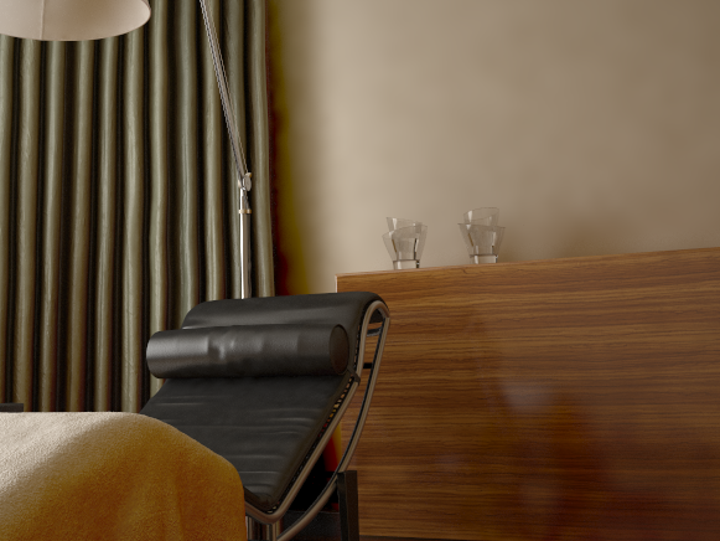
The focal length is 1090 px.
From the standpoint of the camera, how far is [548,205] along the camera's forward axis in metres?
3.85

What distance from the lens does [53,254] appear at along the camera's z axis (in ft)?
12.3

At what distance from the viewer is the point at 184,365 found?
9.80 ft

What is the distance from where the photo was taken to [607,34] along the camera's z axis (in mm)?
3805

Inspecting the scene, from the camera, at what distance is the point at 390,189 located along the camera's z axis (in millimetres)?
4085

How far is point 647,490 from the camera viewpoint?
324 cm

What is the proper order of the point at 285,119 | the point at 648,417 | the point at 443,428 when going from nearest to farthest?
the point at 648,417
the point at 443,428
the point at 285,119

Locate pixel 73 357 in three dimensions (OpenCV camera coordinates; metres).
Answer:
(-0.98, 0.30, 3.78)

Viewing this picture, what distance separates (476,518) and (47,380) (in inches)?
57.7

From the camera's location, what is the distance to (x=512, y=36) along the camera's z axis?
12.9ft

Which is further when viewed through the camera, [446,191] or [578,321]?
[446,191]

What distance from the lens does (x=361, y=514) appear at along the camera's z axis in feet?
11.7

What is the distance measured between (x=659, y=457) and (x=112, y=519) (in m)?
1.84

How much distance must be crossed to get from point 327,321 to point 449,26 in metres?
1.53

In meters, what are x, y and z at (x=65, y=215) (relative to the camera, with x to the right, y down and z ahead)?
(-1.05, -0.19, 3.85)

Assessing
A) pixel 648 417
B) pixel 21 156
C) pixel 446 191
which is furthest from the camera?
pixel 446 191

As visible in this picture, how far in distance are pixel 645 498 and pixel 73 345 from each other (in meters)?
1.89

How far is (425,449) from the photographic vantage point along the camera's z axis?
3504 millimetres

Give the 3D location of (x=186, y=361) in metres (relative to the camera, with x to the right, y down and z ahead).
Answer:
(-0.47, 0.24, 2.98)

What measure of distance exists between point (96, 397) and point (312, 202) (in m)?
1.08

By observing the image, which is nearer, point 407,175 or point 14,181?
point 14,181

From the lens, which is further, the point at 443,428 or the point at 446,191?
the point at 446,191

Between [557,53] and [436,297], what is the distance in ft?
3.35
